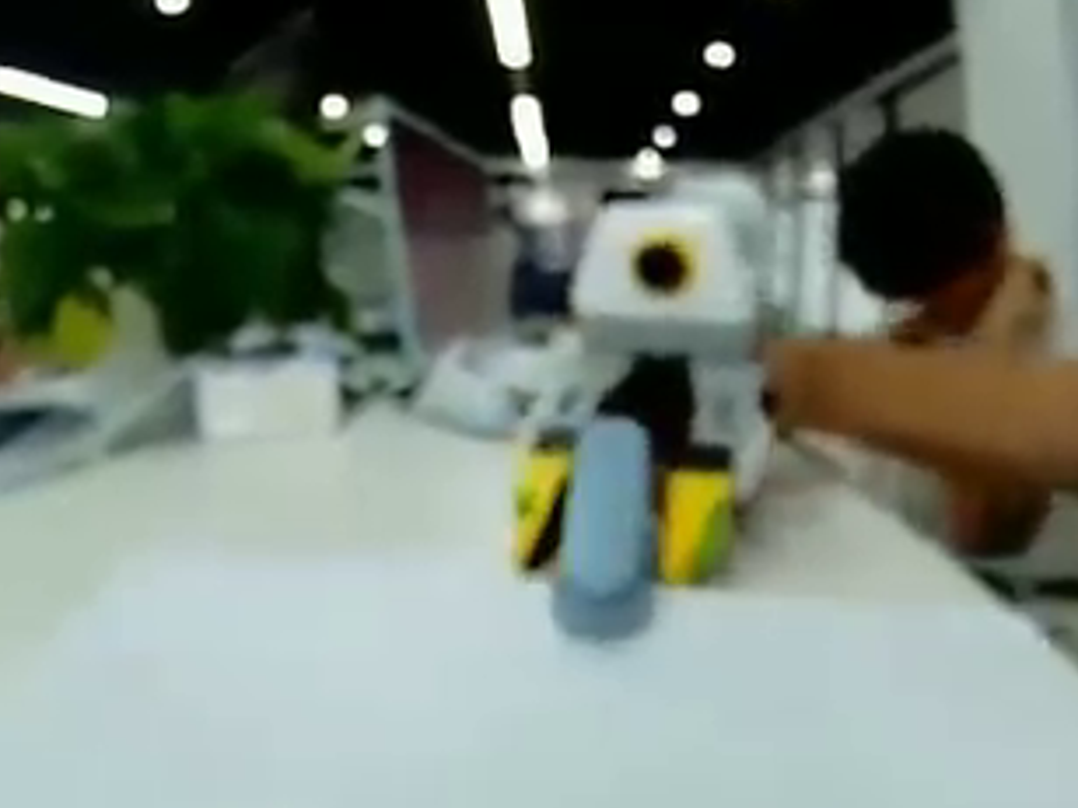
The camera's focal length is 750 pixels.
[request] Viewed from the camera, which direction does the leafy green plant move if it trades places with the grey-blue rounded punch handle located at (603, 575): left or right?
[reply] right
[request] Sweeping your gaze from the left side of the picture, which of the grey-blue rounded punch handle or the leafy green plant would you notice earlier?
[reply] the leafy green plant
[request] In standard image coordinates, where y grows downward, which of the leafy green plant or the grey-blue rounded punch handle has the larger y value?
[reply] the grey-blue rounded punch handle
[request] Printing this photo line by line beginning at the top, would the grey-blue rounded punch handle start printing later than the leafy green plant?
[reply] yes
